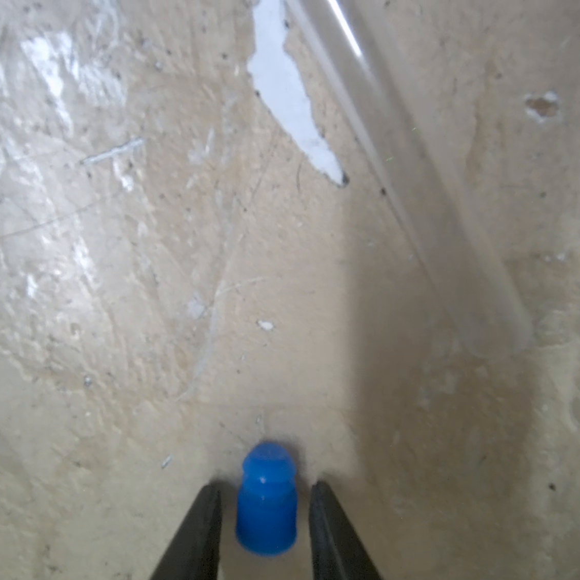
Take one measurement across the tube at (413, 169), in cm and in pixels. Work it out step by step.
Physical size ≈ 1.8 cm
Opposite edges: (383, 185), (447, 152)
Size in pixels = √((447 - 383)² + (185 - 152)²) = 72 px
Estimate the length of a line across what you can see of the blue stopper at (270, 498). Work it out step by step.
Physical size ≈ 1.5 cm
Opposite edges: (238, 498), (297, 499)
Size in pixels = √((297 - 238)² + (499 - 498)²) = 59 px
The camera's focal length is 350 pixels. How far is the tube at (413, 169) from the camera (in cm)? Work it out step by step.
Distance from the camera = focal length · physical size / size in pixels = 350 · 1.8 / 72 = 8.8 cm
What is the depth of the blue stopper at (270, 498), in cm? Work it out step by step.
Distance from the camera = focal length · physical size / size in pixels = 350 · 1.5 / 59 = 8.9 cm
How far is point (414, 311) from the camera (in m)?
0.092
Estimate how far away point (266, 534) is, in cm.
8.7
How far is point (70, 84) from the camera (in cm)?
7.4
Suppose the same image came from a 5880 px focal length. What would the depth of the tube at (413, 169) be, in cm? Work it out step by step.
Distance from the camera = focal length · physical size / size in pixels = 5880 · 1.8 / 72 = 147.0 cm
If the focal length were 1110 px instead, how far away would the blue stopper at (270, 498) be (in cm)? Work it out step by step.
Distance from the camera = focal length · physical size / size in pixels = 1110 · 1.5 / 59 = 28.2 cm
